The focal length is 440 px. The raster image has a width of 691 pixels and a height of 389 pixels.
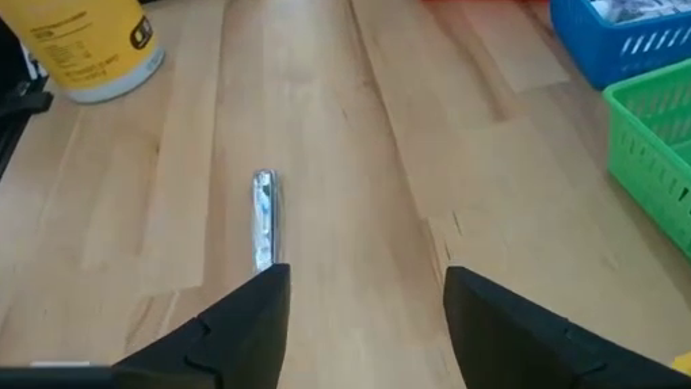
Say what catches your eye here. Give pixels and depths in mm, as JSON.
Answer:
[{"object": "slim silvery tube", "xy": [264, 217], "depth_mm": 282}]

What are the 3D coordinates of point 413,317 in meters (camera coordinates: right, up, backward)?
(0.036, -0.065, -0.230)

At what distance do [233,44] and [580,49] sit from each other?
1.002 feet

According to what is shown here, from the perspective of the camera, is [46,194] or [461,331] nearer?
[461,331]

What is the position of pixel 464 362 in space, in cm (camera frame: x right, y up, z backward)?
(2.5, -3.6, -9.3)

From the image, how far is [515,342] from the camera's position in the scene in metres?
0.072

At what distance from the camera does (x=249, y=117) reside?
1.177ft

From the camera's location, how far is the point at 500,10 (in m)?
0.387

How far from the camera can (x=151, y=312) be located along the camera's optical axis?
0.259m

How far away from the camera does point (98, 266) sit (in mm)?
289

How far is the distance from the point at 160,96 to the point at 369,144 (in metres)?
0.214

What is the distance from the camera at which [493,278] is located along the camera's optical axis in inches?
9.28

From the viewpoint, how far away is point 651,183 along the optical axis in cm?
22.5

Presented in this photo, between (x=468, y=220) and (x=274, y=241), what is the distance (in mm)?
119

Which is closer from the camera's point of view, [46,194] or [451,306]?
[451,306]

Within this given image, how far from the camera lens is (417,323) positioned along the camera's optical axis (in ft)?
0.746

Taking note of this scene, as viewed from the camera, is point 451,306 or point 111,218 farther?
point 111,218

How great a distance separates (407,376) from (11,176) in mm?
370
